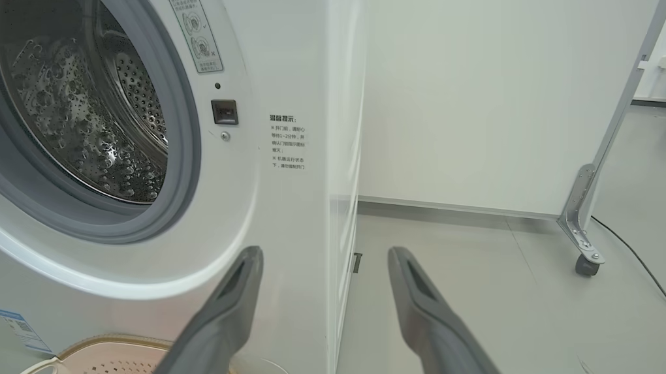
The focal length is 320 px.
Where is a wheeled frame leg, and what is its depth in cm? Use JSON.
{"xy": [589, 260], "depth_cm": 70.8}
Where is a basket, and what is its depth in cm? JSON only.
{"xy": [102, 369], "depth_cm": 45.7}
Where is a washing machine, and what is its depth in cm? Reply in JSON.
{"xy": [128, 121], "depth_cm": 65.4}
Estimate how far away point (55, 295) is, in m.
0.43
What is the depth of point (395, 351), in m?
0.57
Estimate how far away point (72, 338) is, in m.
0.49
